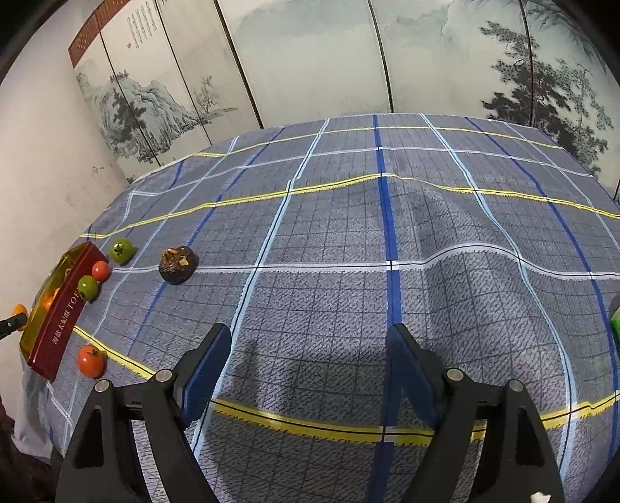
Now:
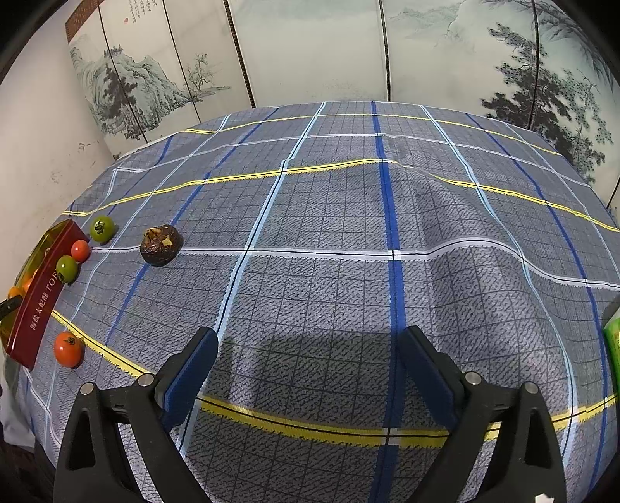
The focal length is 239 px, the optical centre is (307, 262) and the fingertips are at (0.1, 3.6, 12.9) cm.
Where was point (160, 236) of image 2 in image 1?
[177, 257]
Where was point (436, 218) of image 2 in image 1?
[431, 228]
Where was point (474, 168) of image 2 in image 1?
[473, 173]
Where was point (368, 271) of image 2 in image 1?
[368, 281]
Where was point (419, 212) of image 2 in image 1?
[416, 224]
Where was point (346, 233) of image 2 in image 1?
[348, 247]
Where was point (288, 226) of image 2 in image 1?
[294, 243]
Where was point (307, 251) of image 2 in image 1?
[312, 265]
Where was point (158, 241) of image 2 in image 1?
[176, 261]
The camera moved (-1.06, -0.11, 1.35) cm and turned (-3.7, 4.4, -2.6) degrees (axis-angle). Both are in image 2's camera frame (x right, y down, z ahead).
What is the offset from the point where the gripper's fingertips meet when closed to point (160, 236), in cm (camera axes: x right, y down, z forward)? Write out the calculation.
Match in image 1: (177, 257)
Lens distortion: too large to triangulate
Estimated depth ≈ 17.4 cm
Right of the camera ≈ -12.4 cm
Down from the camera ≈ -2.2 cm
Offset = (right, down, depth) - fingertips = (-12.4, -2.2, 17.4) - (0.1, 3.6, 12.9) = (-12.5, -5.8, 4.5) cm
Would the fingertips close on that exact spot? no
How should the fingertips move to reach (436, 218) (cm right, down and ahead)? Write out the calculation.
Match in image 1: (431, 228)
Lens distortion: large, but it has little effect on this depth
Without the rotation = (431, 228) rotated by (3.7, -4.4, 2.6) degrees = (411, 219)
Shift in x = 411 - 436 = -25 px
Pixels from centre = 411 - 307 = 104 px
Depth = (focal length · move right - pixels from centre · move ahead) / shift = (239 · (-1.06) - 104 · 1.35) / (-25) = (-253.34 - 140.4) / (-25) = -393.74 / (-25) = 15.7 cm
Right of the camera ≈ 9.6 cm
Down from the camera ≈ -3.3 cm
Offset = (right, down, depth) - fingertips = (9.6, -3.3, 15.7) - (0.1, 3.6, 12.9) = (9.5, -6.9, 2.8) cm
Would the fingertips close on that exact spot? no
